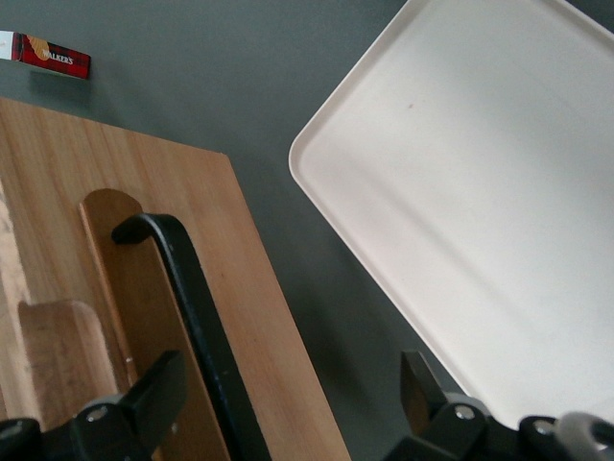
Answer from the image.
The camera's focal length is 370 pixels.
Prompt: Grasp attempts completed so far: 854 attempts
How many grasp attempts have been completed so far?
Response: 854 attempts.

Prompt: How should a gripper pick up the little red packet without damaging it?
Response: Grip it gently, without crushing it.

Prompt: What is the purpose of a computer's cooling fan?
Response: It moves air through the computer to carry heat away from its components.

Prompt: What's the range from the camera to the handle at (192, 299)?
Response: 15.3 centimetres

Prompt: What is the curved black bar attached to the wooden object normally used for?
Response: Gripping and pulling.

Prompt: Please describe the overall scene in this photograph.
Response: A wooden object with a black handle lies on the left of a dark grey surface, and a large white tray-like object with rounded corners is on the right. A small red packet with white at one end rests near the upper left corner. Dark gripper parts are visible along the bottom edge.

